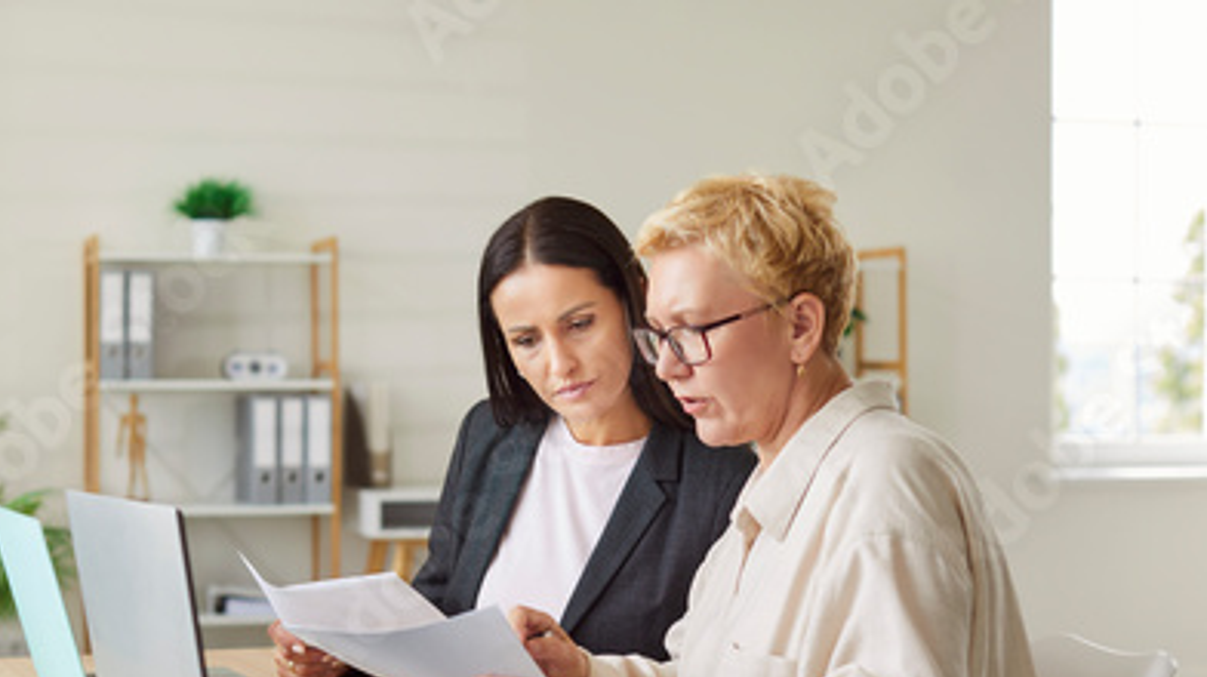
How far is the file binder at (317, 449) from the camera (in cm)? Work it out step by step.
Opposite edges: (318, 394), (318, 504)
Actual size ≈ 32.3 cm
Size in pixels = 504 - 394 = 110 px
Focal length ≈ 1820 px
Depth = focal length * actual size / size in pixels = 1820 * 32.3 / 110 = 534.4 cm
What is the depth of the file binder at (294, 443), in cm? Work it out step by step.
Opposite edges: (292, 395), (291, 504)
Actual size ≈ 32.0 cm
Size in pixels = sqrt((292 - 291)^2 + (504 - 395)^2) = 109 px
Depth = focal length * actual size / size in pixels = 1820 * 32.0 / 109 = 534.3 cm
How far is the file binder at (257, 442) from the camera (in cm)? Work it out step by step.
Opposite edges: (257, 394), (257, 504)
Actual size ≈ 32.2 cm
Size in pixels = 504 - 394 = 110 px
Depth = focal length * actual size / size in pixels = 1820 * 32.2 / 110 = 532.8 cm
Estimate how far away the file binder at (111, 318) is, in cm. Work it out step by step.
Opposite edges: (112, 269), (113, 379)
Actual size ≈ 31.4 cm
Size in pixels = sqrt((113 - 112)^2 + (379 - 269)^2) = 110 px
Depth = focal length * actual size / size in pixels = 1820 * 31.4 / 110 = 519.5 cm
